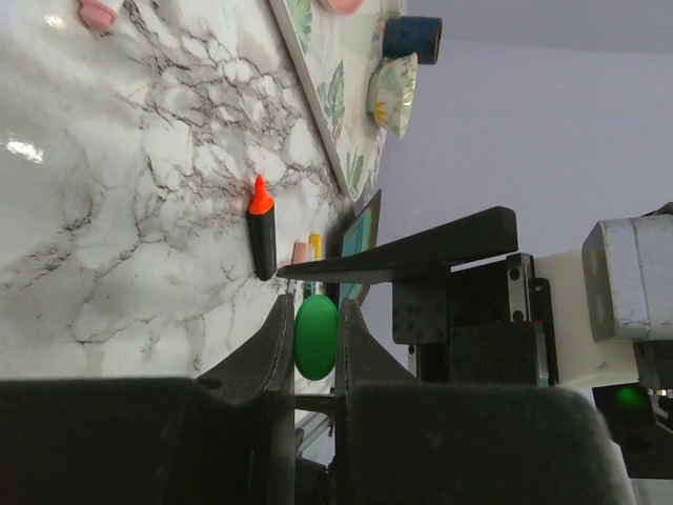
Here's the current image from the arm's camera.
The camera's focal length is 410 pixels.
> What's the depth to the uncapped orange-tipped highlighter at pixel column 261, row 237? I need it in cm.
The camera is 34.2 cm from the uncapped orange-tipped highlighter at pixel column 261, row 237.
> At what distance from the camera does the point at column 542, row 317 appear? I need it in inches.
I'd say 7.3 in.
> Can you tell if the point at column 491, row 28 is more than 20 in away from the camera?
yes
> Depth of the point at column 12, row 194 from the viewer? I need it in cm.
About 15.4 cm.
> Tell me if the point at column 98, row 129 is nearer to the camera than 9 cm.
no
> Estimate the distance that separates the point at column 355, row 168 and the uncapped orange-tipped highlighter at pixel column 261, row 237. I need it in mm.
They're about 299 mm apart.
